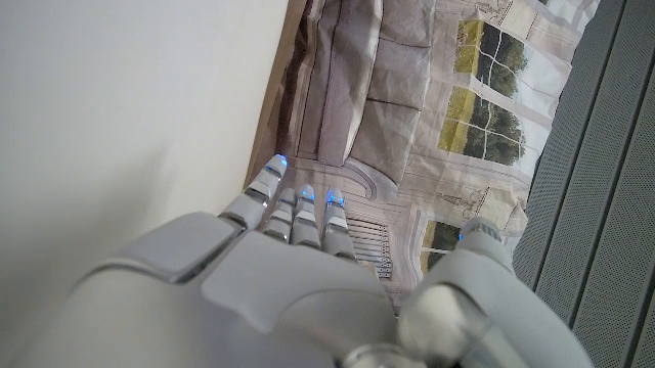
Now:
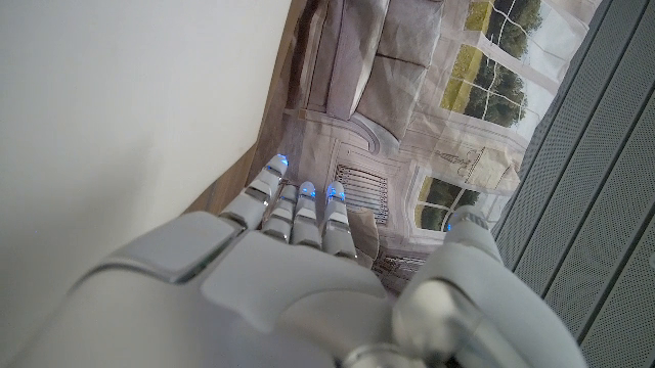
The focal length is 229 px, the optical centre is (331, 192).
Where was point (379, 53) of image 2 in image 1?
[369, 98]
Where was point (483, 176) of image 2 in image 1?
[490, 217]
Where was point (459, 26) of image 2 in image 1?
[448, 69]
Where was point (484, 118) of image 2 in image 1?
[485, 157]
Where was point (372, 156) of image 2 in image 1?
[369, 203]
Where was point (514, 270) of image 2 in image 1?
hidden
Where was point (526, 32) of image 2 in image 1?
[514, 72]
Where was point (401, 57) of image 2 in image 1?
[393, 101]
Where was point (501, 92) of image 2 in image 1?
[499, 131]
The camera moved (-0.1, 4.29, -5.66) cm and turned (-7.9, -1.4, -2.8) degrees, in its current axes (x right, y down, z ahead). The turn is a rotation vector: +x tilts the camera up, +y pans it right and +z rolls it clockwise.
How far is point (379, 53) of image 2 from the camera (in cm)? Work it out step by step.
Match in image 1: (369, 98)
Lens distortion: small, but non-square pixels can throw off triangulation
Depth ≈ 61.7 cm
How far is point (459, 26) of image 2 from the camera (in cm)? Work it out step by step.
Match in image 1: (448, 69)
Lens distortion: small, but non-square pixels can throw off triangulation
Depth ≈ 58.8 cm
